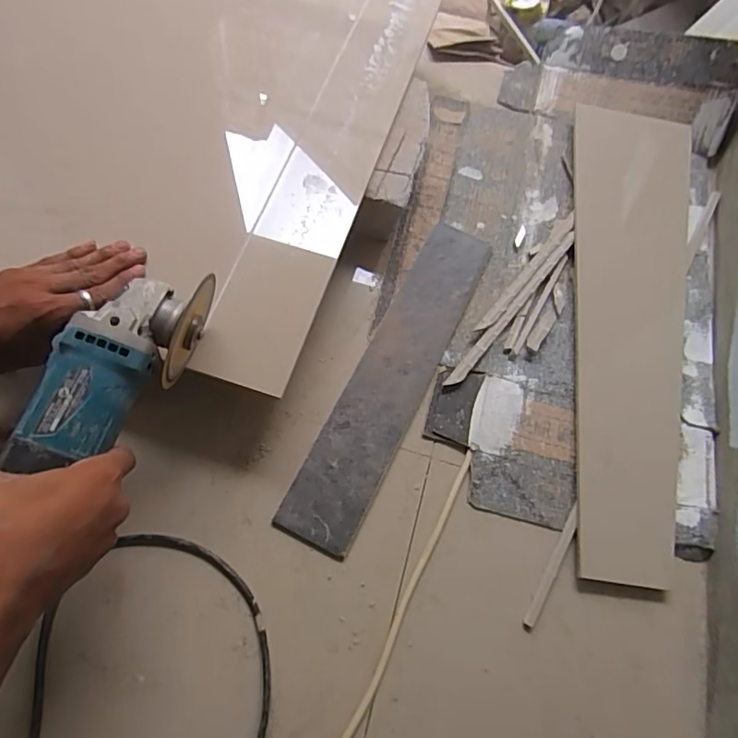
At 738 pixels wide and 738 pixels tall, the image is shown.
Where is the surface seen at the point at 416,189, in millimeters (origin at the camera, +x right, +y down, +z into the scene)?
(60, -227, 663)

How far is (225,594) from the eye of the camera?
18.78 inches

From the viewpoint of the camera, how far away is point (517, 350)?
1.930ft

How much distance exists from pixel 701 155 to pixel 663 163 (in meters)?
0.147

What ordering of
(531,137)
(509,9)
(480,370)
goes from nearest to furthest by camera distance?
(480,370), (531,137), (509,9)

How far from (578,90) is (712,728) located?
0.759 m

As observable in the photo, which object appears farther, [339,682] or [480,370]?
[480,370]

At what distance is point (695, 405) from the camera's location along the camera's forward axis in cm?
57.1

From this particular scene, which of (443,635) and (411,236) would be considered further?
(411,236)

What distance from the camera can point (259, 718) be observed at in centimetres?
43.7

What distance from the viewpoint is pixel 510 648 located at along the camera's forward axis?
0.476 m

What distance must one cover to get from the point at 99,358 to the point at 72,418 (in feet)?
0.149

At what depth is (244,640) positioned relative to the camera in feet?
1.521

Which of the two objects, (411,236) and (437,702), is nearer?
(437,702)

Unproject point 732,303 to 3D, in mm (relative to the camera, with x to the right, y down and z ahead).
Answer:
(418, -75, 603)

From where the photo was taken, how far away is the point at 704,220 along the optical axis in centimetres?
67.2

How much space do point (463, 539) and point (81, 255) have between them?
45.2cm

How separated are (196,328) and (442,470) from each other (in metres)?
0.277

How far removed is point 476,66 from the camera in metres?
0.777

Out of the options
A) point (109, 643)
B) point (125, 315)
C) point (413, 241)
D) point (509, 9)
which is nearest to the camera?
point (125, 315)

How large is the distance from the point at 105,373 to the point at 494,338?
390mm

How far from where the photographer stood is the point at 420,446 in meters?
0.542

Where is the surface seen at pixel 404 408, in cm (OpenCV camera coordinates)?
(3.7, 4.1, 54.8)
